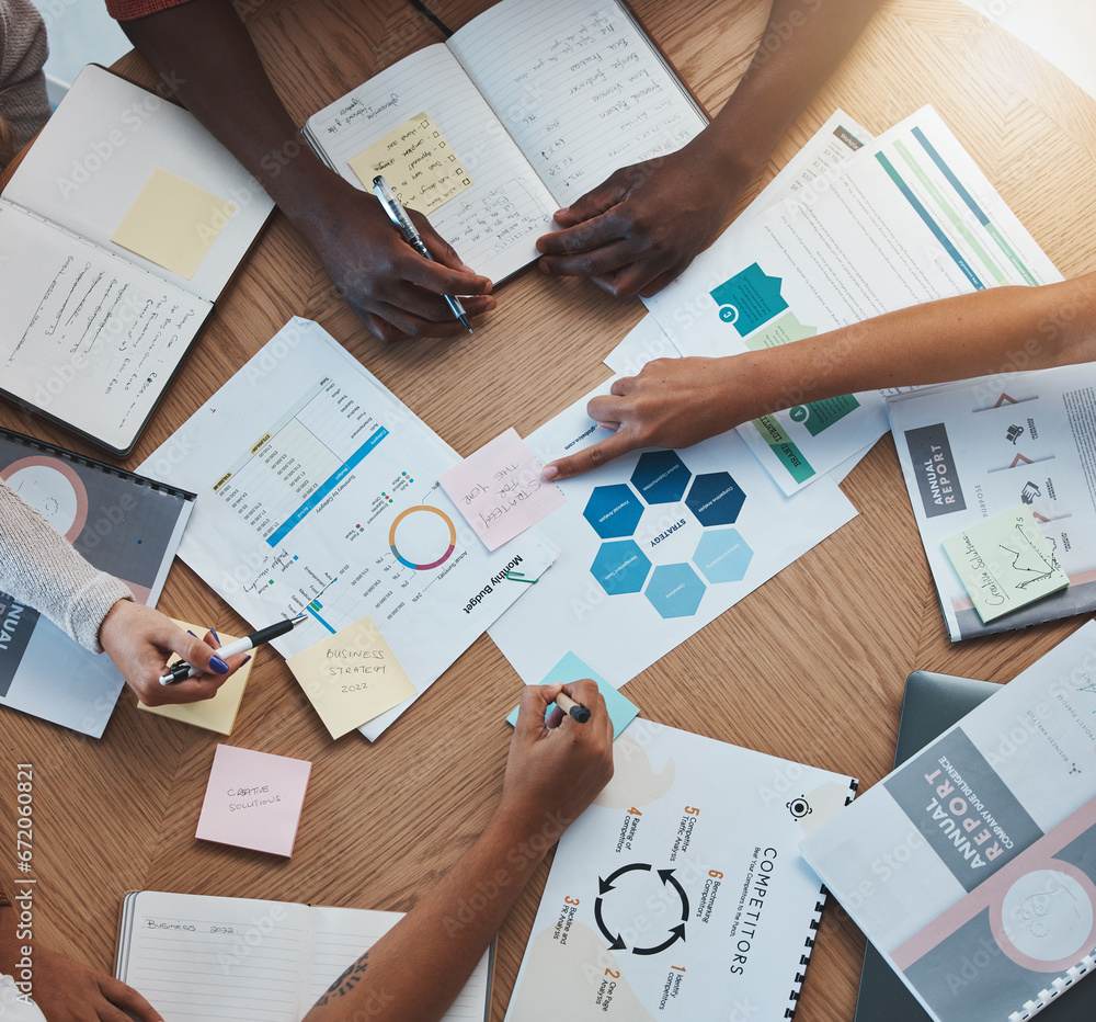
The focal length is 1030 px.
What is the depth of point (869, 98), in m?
0.871
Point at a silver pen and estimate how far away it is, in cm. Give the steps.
Location: (412, 237)
Edges: (375, 178), (471, 331)
Span in the image = √((471 - 375)² + (331 - 178)²) = 181 px
Actual span ≈ 14.2 cm
Distance from the camera = focal length × actual span / span in the image = 1030 × 14.2 / 181 = 80.8 cm
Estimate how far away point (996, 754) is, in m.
0.770
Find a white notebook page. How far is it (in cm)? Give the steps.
Location: (475, 140)
Edges: (367, 81), (536, 252)
Span in the image = √((536 - 367)² + (252 - 81)²) = 240 px
Actual span ≈ 19.9 cm
Distance from the camera = focal length × actual span / span in the image = 1030 × 19.9 / 240 = 85.4 cm
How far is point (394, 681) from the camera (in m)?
0.797
